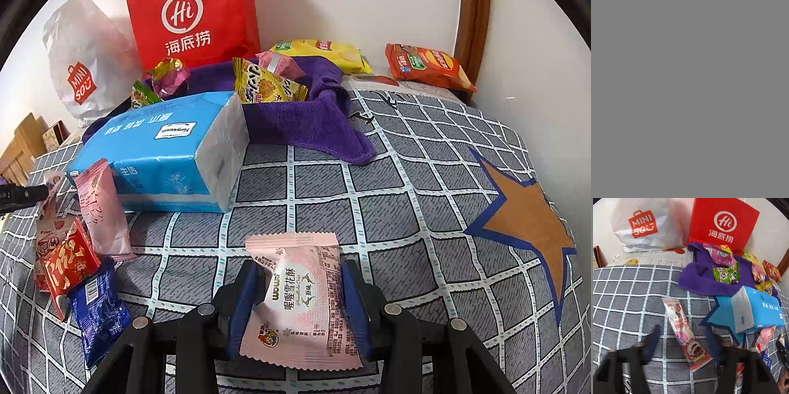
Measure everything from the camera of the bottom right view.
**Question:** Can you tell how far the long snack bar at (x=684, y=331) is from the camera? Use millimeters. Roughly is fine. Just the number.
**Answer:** 132

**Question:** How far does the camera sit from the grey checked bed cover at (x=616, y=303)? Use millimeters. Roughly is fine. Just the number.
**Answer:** 145

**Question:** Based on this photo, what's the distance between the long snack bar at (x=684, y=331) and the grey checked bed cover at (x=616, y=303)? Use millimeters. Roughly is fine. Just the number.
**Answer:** 148

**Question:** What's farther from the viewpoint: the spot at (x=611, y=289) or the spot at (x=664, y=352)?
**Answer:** spot at (x=611, y=289)

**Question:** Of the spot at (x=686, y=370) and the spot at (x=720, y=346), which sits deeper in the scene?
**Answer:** spot at (x=686, y=370)

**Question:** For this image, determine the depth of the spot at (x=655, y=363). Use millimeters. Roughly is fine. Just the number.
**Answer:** 105

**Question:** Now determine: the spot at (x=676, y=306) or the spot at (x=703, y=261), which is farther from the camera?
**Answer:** spot at (x=703, y=261)

